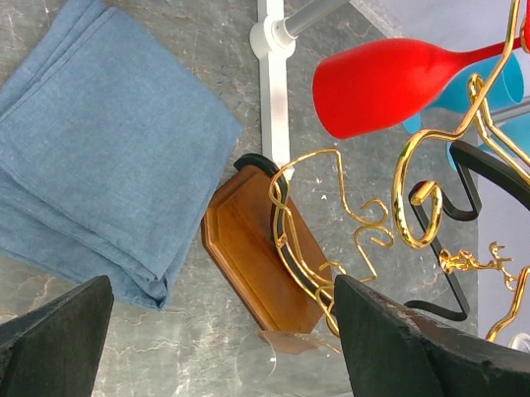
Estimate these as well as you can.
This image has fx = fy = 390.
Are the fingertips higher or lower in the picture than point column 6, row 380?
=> The fingertips are higher in the picture.
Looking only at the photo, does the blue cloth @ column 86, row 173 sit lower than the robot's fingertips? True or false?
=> False.
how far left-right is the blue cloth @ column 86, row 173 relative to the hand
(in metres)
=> About 0.118 m left, I think.
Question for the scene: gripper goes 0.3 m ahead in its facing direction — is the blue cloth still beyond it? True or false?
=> False.
